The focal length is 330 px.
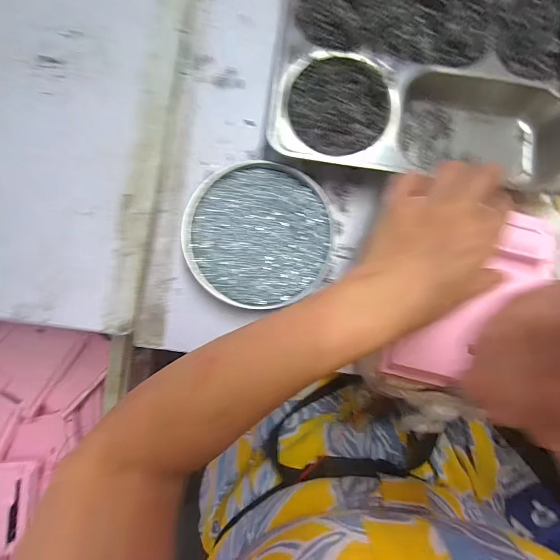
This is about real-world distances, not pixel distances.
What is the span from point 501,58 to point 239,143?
26.0 centimetres

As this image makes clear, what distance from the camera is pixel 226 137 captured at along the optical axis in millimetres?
340

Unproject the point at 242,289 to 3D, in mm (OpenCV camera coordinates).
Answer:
(-35, 9, 312)

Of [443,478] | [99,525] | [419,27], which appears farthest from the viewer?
[443,478]

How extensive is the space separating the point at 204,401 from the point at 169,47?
0.341 metres

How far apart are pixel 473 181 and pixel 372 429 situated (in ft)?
0.861

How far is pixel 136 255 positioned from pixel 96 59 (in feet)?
0.666

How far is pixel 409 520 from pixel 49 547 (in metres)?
0.211

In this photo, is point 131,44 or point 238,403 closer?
point 238,403

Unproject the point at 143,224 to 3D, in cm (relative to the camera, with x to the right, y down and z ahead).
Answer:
(-13.1, -5.3, 32.1)

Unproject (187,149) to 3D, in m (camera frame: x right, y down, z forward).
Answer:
(-0.093, -0.131, 0.337)

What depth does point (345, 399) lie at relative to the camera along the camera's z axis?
390 millimetres

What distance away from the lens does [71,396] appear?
591mm

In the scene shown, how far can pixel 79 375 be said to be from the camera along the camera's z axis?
59.8 cm

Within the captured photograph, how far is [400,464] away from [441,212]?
256mm

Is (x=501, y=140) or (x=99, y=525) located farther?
(x=501, y=140)

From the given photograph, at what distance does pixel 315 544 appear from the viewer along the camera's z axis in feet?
0.643

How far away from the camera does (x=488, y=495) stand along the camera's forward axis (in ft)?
1.202

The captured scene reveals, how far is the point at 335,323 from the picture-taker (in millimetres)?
227

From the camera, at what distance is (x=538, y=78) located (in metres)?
0.314

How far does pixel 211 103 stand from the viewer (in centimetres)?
34.0

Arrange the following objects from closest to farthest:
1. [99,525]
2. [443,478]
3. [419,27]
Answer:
[99,525], [419,27], [443,478]
